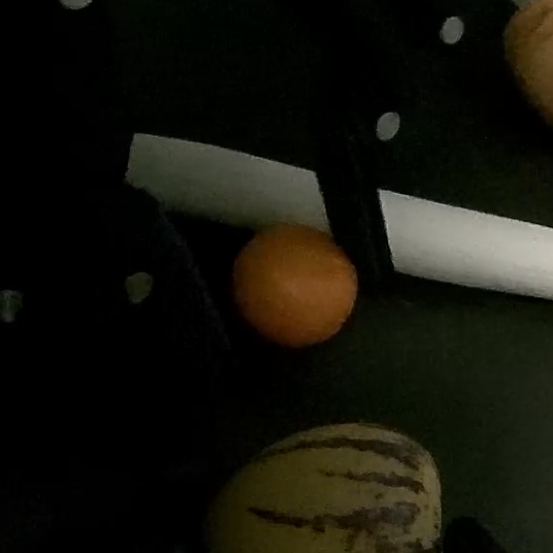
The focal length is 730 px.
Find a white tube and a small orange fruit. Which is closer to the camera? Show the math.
White tube: at (443, 244), depth ≈ 21.2 cm
Small orange fruit: at (293, 279), depth ≈ 18.5 cm
Compare the depths: 18.5 < 21.2
Closer: small orange fruit
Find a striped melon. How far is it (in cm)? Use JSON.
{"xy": [325, 533], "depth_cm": 11.9}
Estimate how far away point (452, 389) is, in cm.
21.2
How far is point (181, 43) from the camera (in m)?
0.251
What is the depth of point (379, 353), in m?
0.211
